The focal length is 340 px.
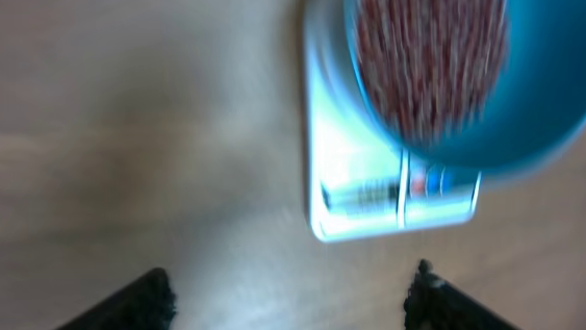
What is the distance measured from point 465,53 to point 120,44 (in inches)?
9.08

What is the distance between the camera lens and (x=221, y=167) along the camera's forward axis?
256 mm

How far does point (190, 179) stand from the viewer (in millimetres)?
253

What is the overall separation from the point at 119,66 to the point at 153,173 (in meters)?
0.08

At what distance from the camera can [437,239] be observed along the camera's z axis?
31.6 centimetres

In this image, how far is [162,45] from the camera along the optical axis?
0.759 feet

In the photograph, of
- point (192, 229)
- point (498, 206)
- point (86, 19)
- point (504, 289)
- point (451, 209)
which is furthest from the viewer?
point (504, 289)

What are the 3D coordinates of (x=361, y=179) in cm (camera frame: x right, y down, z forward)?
(5.4, 1.1, 26.4)

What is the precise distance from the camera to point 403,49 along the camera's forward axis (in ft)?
0.69

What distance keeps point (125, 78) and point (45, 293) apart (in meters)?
0.17

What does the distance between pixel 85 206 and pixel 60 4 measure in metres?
0.13

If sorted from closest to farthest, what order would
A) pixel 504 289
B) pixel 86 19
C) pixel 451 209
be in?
pixel 86 19
pixel 451 209
pixel 504 289

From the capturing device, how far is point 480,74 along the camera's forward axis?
0.755 ft

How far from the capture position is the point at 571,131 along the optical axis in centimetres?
19.3

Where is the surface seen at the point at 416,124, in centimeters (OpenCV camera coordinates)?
(8.3, -2.7, 22.6)

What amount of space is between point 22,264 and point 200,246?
0.12m

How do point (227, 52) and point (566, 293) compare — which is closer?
point (227, 52)

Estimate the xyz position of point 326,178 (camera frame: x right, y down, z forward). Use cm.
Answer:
(2.5, 1.0, 25.7)

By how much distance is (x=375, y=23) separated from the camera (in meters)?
0.20

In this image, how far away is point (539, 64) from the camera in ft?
0.73

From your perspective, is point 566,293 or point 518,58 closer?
point 518,58

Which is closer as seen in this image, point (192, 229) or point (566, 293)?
point (192, 229)
